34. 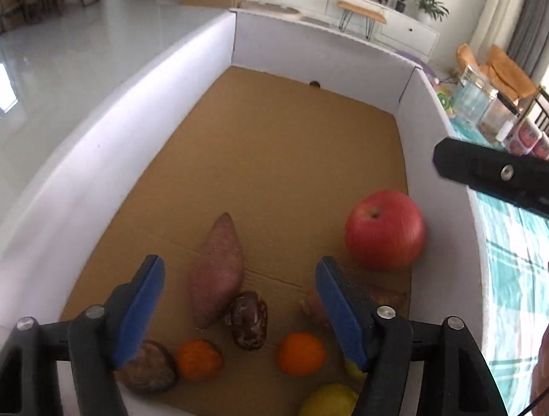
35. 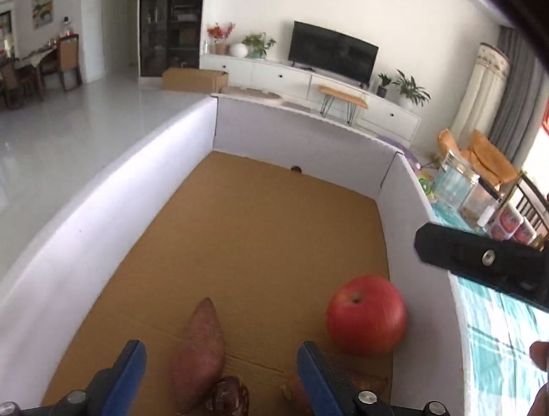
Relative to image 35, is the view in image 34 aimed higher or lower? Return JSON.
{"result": "lower"}
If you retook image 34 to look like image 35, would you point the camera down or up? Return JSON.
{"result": "up"}
